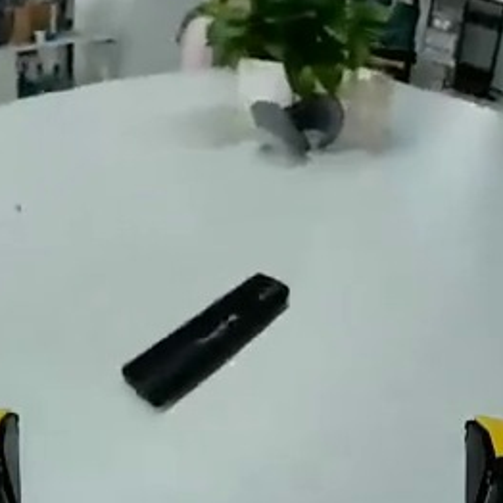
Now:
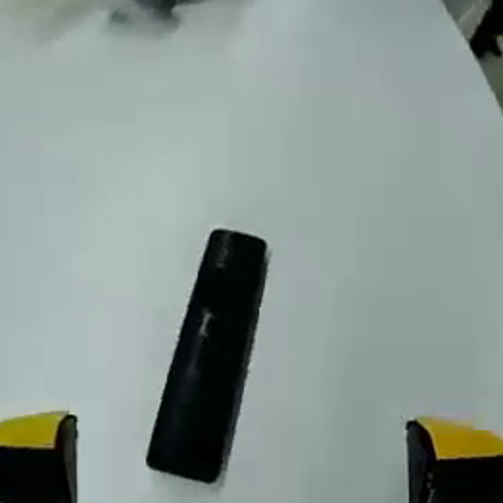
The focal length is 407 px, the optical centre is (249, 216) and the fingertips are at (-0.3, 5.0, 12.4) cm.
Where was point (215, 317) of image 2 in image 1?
[238, 319]
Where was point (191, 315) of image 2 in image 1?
[212, 310]
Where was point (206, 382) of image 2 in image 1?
[203, 348]
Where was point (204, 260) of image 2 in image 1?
[241, 286]
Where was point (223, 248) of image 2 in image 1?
[261, 285]
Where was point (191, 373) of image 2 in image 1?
[201, 342]
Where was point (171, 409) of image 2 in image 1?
[173, 355]
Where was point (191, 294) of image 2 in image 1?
[217, 299]
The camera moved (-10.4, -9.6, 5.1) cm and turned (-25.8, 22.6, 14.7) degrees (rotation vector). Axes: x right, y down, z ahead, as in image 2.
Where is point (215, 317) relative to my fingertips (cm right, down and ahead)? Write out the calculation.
Same point in image 1: (238, 319)
Lens distortion: small
Corrected for the turn = (238, 319) rotated by (25.8, -22.6, -14.7) degrees = (72, 155)
Parallax in y = 155 - 317 = -162 px
Pixels from centre = 155 - 216 = -61 px
Depth = (focal length * move down - pixels from centre * move ahead) / parallax = (407 * (-9.6) - (-61) * 5.1) / (-162) = (-3907.2 - (-311.1)) / (-162) = -3596.1 / (-162) = 22.2 cm
Right of the camera: about -1.9 cm
Down from the camera: about 5.7 cm
Offset = (right, down, depth) - fingertips = (-1.9, 5.7, 22.2) - (-0.3, 5.0, 12.4) = (-1.6, 0.7, 9.8) cm
Between the fingers? no
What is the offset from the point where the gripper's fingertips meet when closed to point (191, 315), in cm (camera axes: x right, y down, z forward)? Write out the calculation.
Same point in image 1: (212, 310)
Lens distortion: small
Corrected for the turn = (212, 310) rotated by (25.8, -22.6, -14.7) degrees = (39, 153)
Parallax in y = 153 - 315 = -162 px
Pixels from centre = 153 - 216 = -63 px
Depth = (focal length * move down - pixels from centre * move ahead) / parallax = (407 * (-9.6) - (-63) * 5.1) / (-162) = (-3907.2 - (-321.3)) / (-162) = -3585.9 / (-162) = 22.1 cm
Right of the camera: about -3.3 cm
Down from the camera: about 5.6 cm
Offset = (right, down, depth) - fingertips = (-3.3, 5.6, 22.1) - (-0.3, 5.0, 12.4) = (-3.0, 0.6, 9.7) cm
Between the fingers? no
